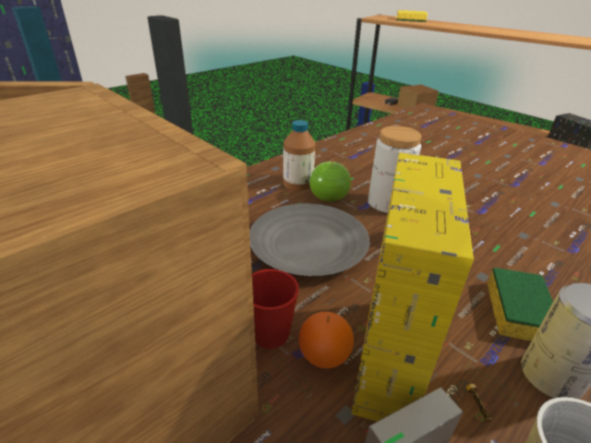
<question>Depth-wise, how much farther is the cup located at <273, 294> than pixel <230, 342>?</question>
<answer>180 mm</answer>
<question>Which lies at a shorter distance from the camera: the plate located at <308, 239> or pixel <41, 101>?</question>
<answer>Pixel <41, 101></answer>
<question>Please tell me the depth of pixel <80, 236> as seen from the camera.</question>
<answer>193 mm</answer>
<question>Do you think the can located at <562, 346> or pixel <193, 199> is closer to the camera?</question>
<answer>Pixel <193, 199></answer>
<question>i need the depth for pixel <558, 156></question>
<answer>986 mm</answer>
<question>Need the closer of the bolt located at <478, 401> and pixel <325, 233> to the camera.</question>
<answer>The bolt located at <478, 401></answer>
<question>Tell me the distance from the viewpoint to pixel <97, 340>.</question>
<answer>227 mm</answer>
